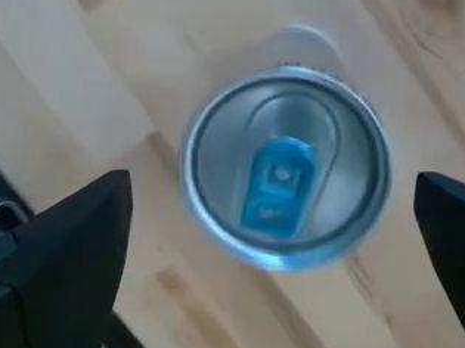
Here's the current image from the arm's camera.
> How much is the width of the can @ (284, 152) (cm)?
5 centimetres.
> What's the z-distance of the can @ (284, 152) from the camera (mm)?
118 millimetres.
